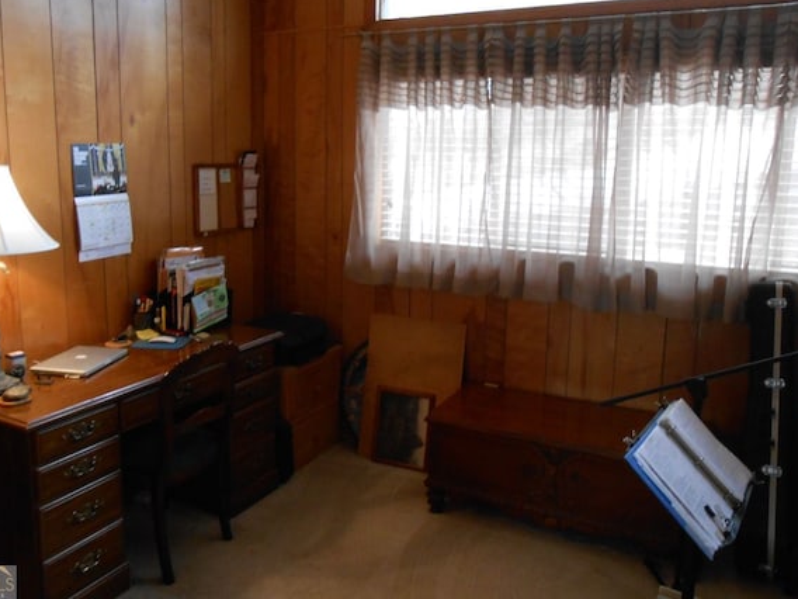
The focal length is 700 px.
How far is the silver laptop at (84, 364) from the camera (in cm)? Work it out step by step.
Edge pixels: (29, 368), (127, 349)
Real span ≈ 36.5 cm
Span in pixels = √((127 − 29)² + (368 − 349)²) = 100 px
Depth = focal length × real span ÷ span in pixels = 700 × 36.5 ÷ 100 = 255.5 cm
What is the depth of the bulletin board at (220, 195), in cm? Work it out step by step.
Edge pixels: (215, 164), (215, 232)
Real span ≈ 34.0 cm
Span in pixels = 232 − 164 = 68 px
Depth = focal length × real span ÷ span in pixels = 700 × 34.0 ÷ 68 = 350.0 cm
